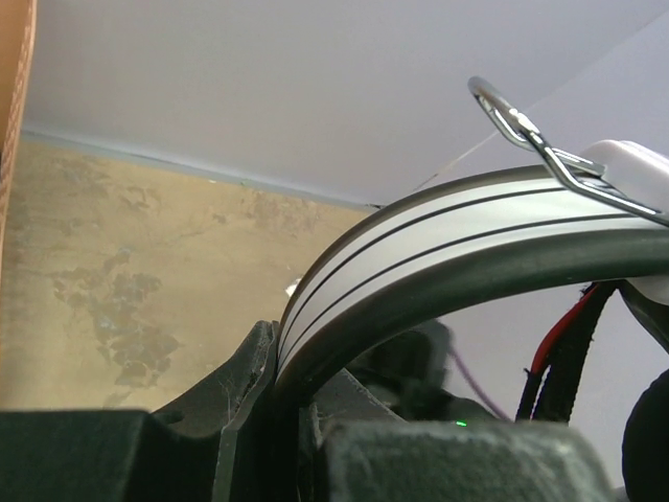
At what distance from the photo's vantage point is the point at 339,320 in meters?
0.079

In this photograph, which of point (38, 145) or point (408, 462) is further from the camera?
point (38, 145)

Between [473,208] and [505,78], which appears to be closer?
[473,208]

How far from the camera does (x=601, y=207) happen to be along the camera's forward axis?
75 millimetres

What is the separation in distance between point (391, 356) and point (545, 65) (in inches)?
21.05

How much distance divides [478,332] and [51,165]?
720 mm

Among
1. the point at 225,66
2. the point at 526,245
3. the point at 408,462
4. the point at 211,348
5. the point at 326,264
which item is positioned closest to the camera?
the point at 408,462

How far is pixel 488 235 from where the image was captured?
7.5cm

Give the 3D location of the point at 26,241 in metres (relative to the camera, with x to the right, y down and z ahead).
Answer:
(-0.358, -0.012, 0.502)

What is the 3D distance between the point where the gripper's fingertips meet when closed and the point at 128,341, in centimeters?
45.6

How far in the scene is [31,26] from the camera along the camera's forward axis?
33.0cm

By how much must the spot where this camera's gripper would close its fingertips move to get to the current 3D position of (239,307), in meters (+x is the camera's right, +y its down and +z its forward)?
(-0.124, 0.056, 0.501)

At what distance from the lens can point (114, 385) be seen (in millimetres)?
498

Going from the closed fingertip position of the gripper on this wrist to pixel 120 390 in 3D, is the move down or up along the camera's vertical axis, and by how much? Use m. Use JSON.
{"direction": "down", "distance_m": 0.134}

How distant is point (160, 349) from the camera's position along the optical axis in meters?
0.549

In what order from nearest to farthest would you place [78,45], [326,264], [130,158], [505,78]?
[326,264] → [78,45] → [130,158] → [505,78]

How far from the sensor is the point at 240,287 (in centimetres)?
66.5

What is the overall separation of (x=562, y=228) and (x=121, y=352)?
1.790ft

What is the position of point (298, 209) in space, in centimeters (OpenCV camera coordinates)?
(-6.7, -7.5, 81.5)

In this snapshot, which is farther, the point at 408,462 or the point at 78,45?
the point at 78,45

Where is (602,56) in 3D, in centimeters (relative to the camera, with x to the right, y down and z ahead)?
(40.6, -29.4, 69.6)

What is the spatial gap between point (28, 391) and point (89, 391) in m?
0.058

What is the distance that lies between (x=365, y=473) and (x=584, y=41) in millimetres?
782

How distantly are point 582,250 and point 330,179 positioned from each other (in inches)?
31.04

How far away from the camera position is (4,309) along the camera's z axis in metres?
0.460

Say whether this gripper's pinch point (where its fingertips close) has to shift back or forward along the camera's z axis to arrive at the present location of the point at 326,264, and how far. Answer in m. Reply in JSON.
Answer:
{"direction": "back", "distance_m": 0.053}

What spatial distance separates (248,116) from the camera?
25.06 inches
